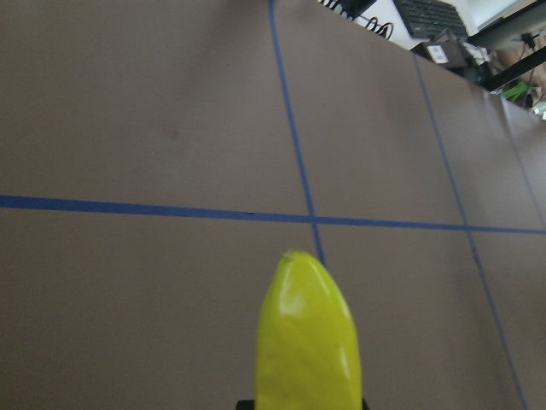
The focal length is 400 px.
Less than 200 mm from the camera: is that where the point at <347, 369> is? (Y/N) Y.
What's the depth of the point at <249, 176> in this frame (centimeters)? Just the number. 46.7
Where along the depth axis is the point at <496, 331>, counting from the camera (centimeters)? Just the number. 68.5
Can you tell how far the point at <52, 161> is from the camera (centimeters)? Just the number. 34.0
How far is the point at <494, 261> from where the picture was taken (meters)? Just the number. 0.765
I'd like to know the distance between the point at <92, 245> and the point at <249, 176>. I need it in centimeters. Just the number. 19.3
